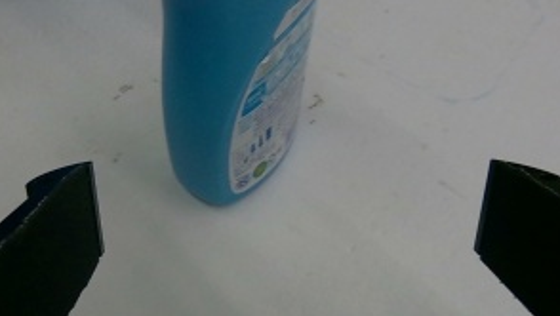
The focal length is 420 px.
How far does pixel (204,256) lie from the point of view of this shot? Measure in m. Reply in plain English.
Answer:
I'd estimate 0.209m.
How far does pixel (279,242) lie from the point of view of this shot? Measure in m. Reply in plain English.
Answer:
I'd estimate 0.218m.
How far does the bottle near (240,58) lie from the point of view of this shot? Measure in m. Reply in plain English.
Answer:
I'd estimate 0.152m.
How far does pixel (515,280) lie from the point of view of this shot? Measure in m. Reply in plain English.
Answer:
I'd estimate 0.091m.
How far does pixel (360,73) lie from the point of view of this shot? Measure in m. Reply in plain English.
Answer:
I'd estimate 0.302m.
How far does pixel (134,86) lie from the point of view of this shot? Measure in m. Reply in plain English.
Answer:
I'd estimate 0.277m.
